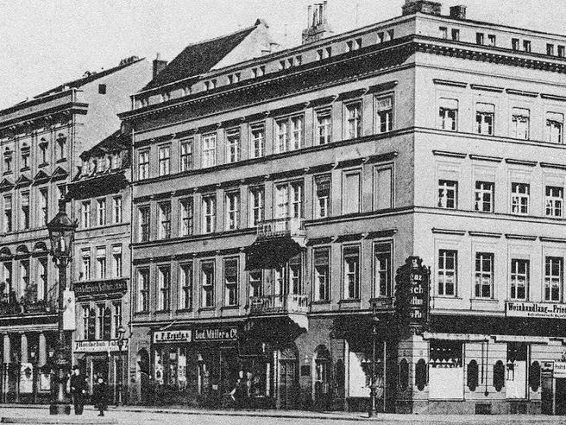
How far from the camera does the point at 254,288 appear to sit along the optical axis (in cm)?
6329

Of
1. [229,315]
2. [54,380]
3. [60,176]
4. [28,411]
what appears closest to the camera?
[54,380]

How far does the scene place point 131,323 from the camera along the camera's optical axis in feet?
231

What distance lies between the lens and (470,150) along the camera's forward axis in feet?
189

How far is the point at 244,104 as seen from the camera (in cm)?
6476

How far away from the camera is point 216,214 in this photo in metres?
66.3

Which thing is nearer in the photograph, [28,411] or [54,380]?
[54,380]

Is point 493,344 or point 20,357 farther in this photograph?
point 20,357

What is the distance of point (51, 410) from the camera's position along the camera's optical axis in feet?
136

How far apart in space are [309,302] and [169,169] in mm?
12890

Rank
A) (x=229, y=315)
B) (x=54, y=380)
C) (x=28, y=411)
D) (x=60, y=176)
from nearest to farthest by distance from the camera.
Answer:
(x=54, y=380) → (x=28, y=411) → (x=229, y=315) → (x=60, y=176)

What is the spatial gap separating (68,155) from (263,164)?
16.2 meters

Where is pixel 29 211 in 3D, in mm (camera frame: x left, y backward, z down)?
(13839, -78868, -67)

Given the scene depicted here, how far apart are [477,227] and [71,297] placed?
2178cm

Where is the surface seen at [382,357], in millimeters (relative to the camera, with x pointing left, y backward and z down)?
(-3834, -56434, 5574)

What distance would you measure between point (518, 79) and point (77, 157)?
26.7 metres

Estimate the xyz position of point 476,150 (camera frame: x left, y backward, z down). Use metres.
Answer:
(-7.60, -57.60, -2.43)

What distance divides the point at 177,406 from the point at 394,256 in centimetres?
1430

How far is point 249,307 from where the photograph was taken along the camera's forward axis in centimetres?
6317

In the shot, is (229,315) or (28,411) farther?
(229,315)

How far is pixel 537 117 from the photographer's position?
5860 centimetres

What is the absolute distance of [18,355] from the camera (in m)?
79.1

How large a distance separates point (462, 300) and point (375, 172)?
20.2 ft
